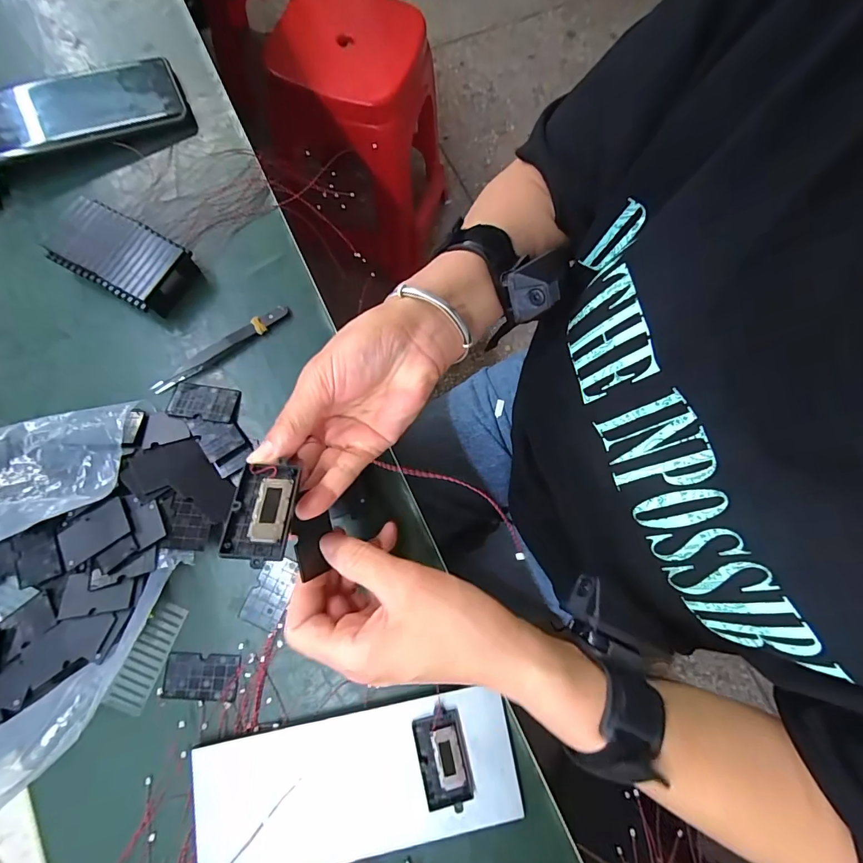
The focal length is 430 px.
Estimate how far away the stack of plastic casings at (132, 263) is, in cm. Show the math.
Opposite edges: (59, 221), (186, 291)
Real size across the line of sight ≈ 11.6 cm
Apparent size = √((186 − 59)² + (291 − 221)²) = 145 px
Depth = focal length × real size ÷ apparent size = 430 × 11.6 ÷ 145 = 34.4 cm
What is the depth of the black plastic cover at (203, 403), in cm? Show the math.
Opposite edges: (171, 398), (239, 408)
Real size across the line of sight ≈ 5.3 cm
Apparent size = √((239 − 171)² + (408 − 398)²) = 69 px
Depth = focal length × real size ÷ apparent size = 430 × 5.3 ÷ 69 = 33.0 cm
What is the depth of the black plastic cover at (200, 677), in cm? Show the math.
Opposite edges: (164, 674), (238, 680)
Real size across the line of sight ≈ 5.1 cm
Apparent size = √((238 − 164)² + (680 − 674)²) = 74 px
Depth = focal length × real size ÷ apparent size = 430 × 5.1 ÷ 74 = 29.6 cm
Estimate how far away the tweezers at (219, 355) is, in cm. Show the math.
Opposite edges: (153, 393), (288, 308)
Real size across the line of sight ≈ 12.6 cm
Apparent size = √((288 − 153)² + (393 − 308)²) = 160 px
Depth = focal length × real size ÷ apparent size = 430 × 12.6 ÷ 160 = 33.9 cm
